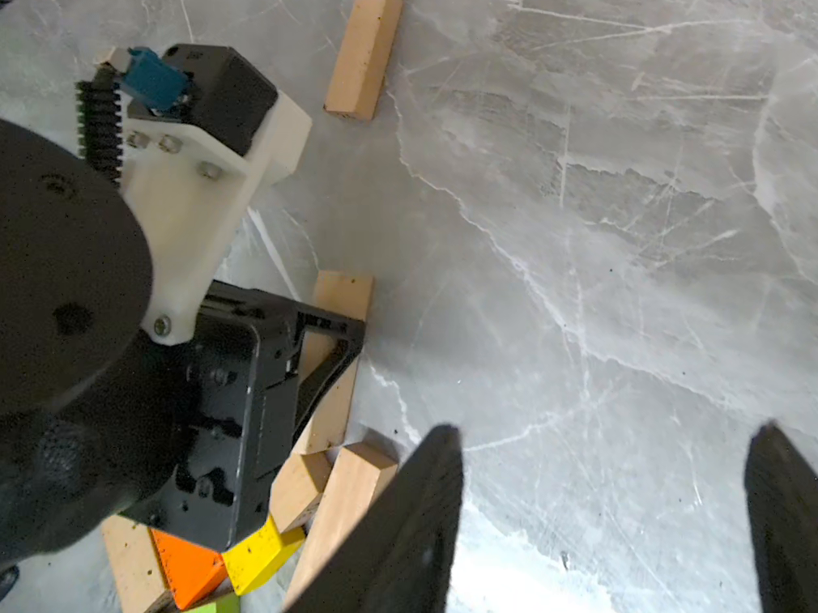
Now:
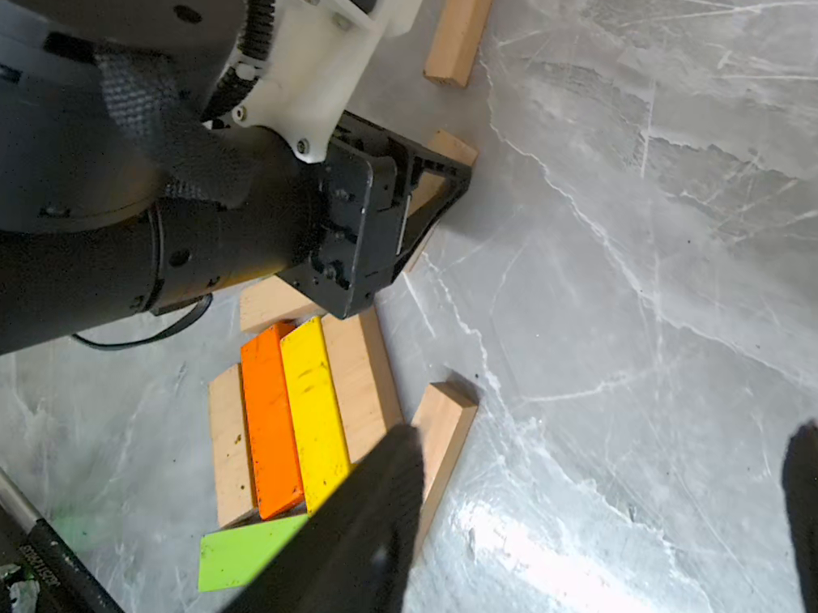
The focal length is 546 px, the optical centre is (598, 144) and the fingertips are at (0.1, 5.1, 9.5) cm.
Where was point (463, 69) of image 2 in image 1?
[368, 102]
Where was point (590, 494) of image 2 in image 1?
[521, 546]
